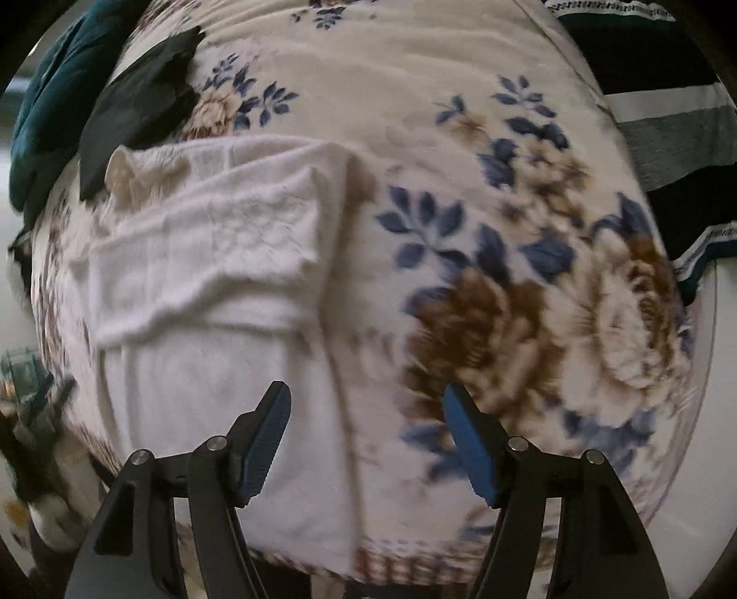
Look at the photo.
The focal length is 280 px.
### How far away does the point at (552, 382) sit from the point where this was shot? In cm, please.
15.1

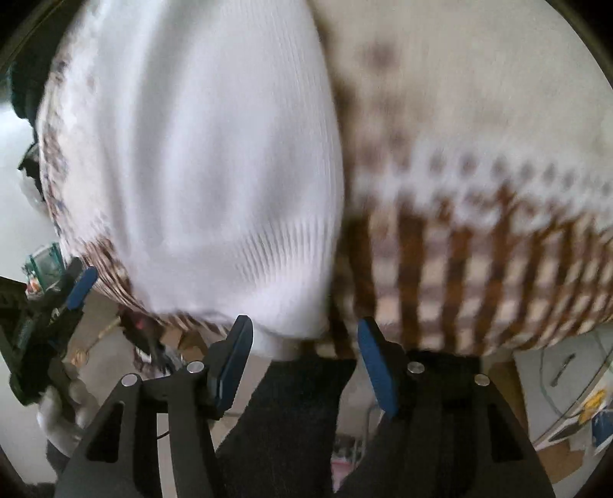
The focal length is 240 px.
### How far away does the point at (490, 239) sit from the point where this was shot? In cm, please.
9.7

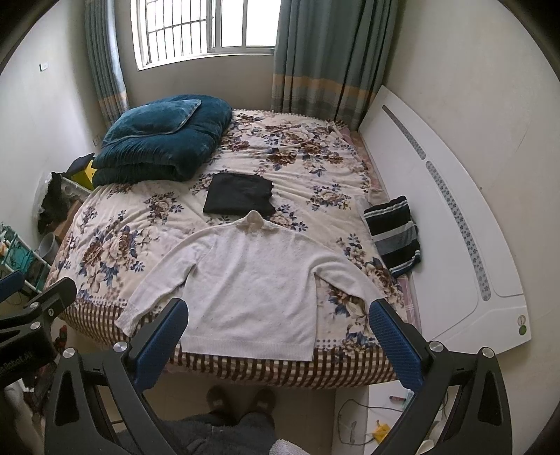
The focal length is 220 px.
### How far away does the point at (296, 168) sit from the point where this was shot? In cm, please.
114.2

